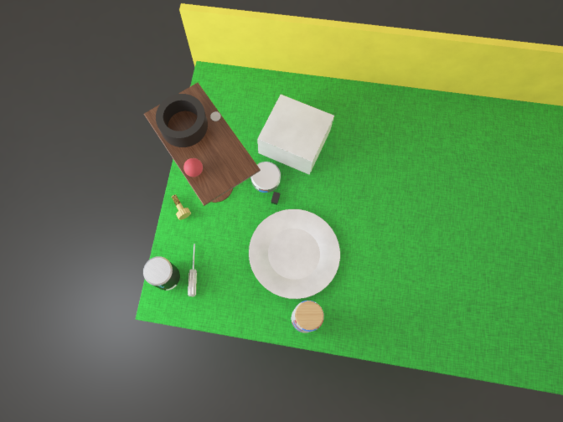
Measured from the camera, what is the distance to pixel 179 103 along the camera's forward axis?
3.246 ft

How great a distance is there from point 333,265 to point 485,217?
0.449 meters

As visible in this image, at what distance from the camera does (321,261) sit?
48.31 inches

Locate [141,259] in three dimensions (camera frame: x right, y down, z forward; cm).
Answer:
(-60.4, 21.1, 188.6)

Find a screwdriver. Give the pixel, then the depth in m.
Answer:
(193, 278), 1.189 m

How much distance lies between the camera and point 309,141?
4.036 feet

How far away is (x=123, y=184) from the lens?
1.982m

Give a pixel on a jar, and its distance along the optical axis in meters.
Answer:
(307, 316), 1.044 meters

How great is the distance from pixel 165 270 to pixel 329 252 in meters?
0.442

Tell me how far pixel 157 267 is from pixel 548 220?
42.04 inches

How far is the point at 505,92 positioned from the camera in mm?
1361

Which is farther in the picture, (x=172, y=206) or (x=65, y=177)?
(x=65, y=177)

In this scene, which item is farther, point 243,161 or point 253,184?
point 253,184

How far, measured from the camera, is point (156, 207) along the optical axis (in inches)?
76.99

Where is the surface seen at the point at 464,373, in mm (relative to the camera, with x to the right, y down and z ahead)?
(460, 411, 1160)

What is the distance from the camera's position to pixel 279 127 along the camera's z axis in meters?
1.241

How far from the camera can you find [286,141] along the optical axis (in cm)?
122.9

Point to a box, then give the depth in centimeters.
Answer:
(295, 134), 123.6 centimeters

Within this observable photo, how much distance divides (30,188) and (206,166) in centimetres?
138.4

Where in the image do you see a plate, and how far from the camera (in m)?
[294,254], 1.233 m

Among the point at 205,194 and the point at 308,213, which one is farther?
the point at 308,213
